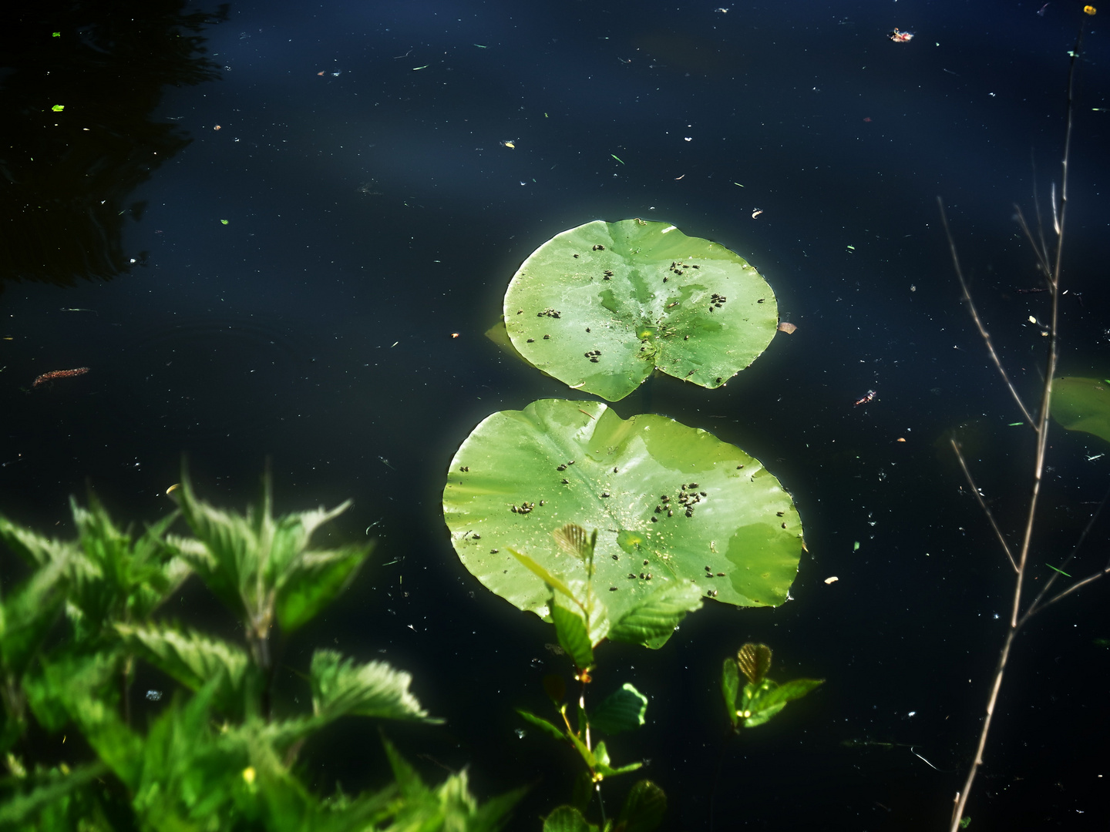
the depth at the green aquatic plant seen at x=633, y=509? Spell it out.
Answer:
Seventy-one centimetres.
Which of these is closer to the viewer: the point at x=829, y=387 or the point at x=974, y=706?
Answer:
The point at x=974, y=706.
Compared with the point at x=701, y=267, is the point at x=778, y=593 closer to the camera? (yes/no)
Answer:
Yes.
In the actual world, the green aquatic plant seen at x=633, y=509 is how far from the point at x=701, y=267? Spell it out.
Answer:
Twenty-seven centimetres.
